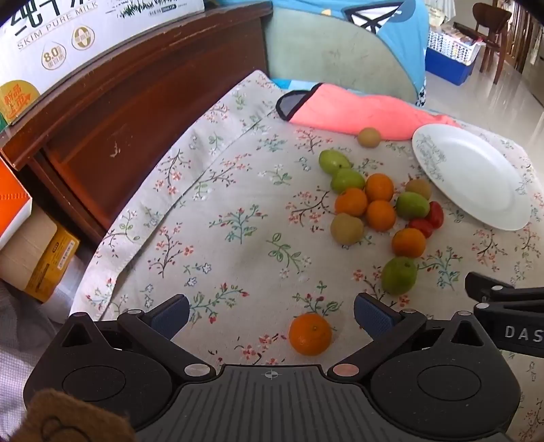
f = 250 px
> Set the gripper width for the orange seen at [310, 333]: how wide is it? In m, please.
Side to side, the width of the orange seen at [310, 333] is about 0.030 metres.
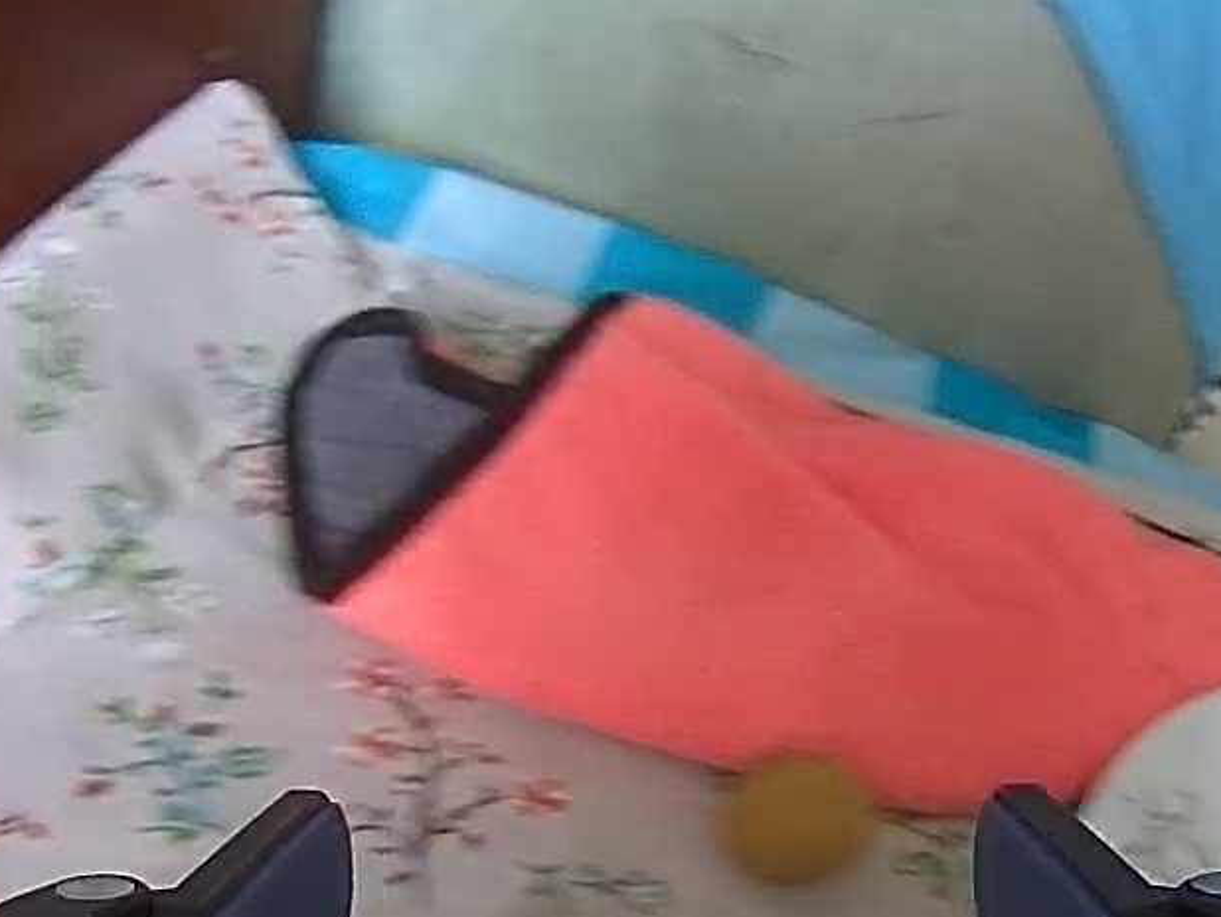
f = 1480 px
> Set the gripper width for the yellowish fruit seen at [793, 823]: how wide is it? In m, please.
Side to side, the width of the yellowish fruit seen at [793, 823] is about 0.030 metres.
